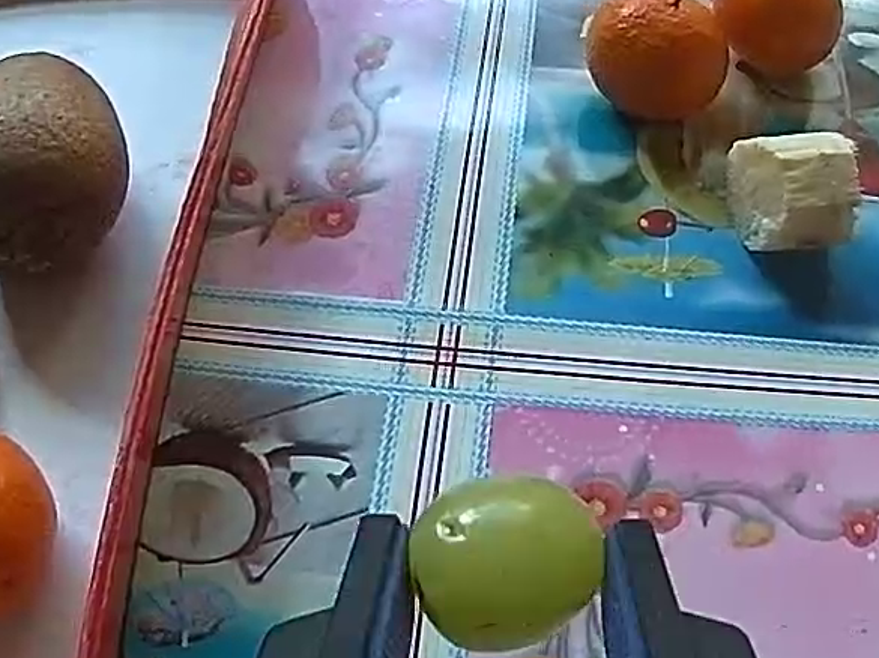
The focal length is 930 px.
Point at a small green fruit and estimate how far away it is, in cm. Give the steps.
Location: (504, 561)
Endpoints: (475, 481), (542, 638)
Span in pixels = sqrt((542 - 475)^2 + (638 - 481)^2) = 171 px
Actual span: about 2.2 cm
Depth = focal length * actual span / span in pixels = 930 * 2.2 / 171 = 12.0 cm
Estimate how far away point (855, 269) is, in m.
0.22
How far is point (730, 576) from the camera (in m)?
0.17
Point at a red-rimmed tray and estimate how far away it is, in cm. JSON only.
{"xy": [205, 164], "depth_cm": 19.0}
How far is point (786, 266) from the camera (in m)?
0.22
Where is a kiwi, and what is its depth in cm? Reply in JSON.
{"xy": [33, 164], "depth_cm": 17.9}
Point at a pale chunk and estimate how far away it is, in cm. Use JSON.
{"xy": [792, 188], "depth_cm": 20.1}
